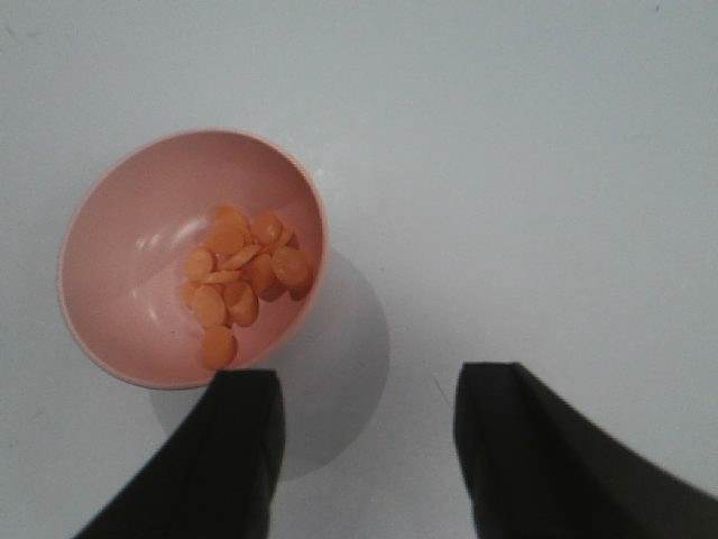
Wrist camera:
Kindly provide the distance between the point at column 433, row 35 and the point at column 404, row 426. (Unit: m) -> approx. 0.253m
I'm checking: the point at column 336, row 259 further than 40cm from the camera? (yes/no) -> no
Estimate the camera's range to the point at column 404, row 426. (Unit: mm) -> approx. 286mm
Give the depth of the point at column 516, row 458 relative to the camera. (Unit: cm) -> approx. 8.6cm
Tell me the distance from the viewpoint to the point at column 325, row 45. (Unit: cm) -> approx. 38.0cm
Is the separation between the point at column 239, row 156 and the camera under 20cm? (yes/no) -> no
